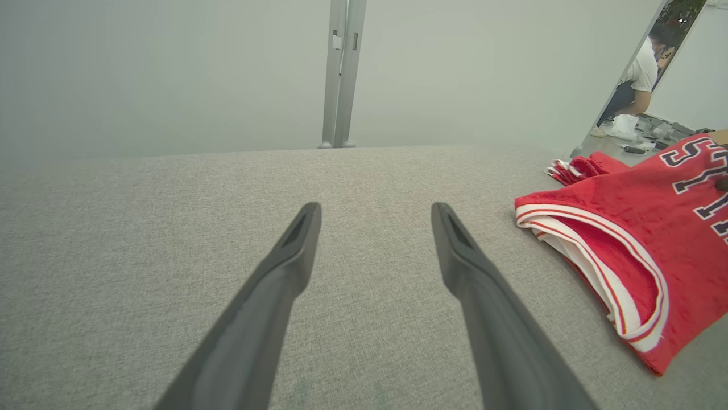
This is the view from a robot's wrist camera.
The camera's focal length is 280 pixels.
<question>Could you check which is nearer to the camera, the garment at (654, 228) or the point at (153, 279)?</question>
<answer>The point at (153, 279)</answer>
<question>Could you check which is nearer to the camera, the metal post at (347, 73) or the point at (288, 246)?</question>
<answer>The point at (288, 246)</answer>
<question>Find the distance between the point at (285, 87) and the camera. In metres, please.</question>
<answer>0.613 metres</answer>
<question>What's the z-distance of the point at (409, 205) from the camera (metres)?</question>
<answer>0.310 metres</answer>
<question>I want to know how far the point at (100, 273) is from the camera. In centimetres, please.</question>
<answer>18.9 centimetres</answer>
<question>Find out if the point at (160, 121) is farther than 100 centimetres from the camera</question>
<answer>No</answer>
